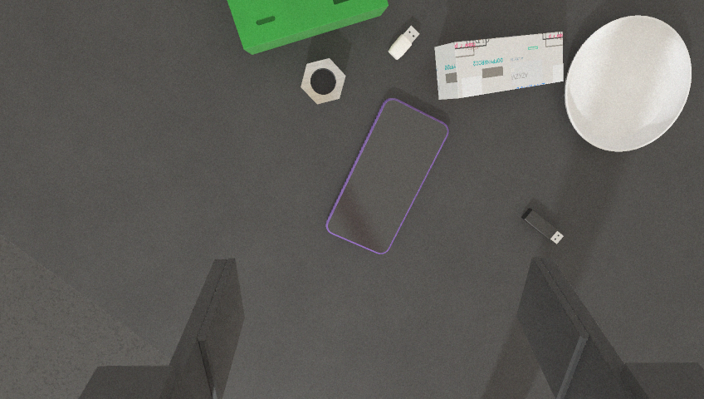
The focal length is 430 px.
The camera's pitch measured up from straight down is 14 degrees.
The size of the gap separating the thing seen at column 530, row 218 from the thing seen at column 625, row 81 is 8.9 cm.
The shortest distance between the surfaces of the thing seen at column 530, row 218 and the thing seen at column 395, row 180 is 12.1 cm.
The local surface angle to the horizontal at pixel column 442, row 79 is 69 degrees.
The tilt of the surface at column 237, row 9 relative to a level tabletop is 0 degrees.
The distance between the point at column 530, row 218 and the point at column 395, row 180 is 15.8 cm.
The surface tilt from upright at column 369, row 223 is 90 degrees.
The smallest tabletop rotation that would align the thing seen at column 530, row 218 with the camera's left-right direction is 37 degrees.
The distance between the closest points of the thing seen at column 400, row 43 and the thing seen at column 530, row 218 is 21.8 cm.
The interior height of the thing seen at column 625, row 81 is 1.2 cm.
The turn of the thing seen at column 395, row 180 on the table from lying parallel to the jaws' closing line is 65 degrees.
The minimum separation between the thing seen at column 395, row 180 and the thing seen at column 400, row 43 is 3.7 cm.
